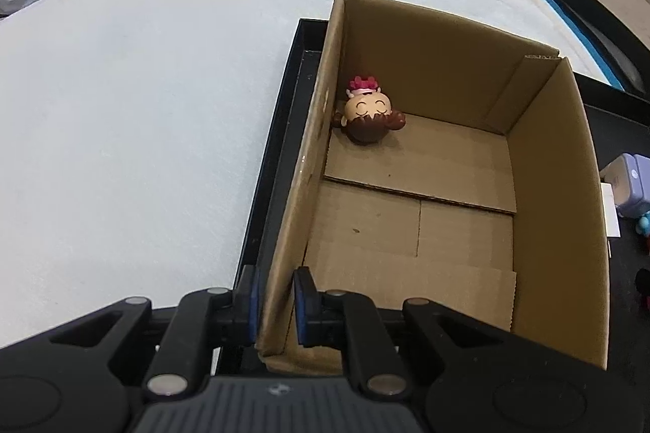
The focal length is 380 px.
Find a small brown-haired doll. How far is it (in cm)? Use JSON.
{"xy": [367, 119], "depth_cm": 21.2}
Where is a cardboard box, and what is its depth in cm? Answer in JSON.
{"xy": [456, 212], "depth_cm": 21.1}
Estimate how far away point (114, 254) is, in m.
0.220
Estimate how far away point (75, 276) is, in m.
0.215
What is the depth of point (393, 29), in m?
0.192
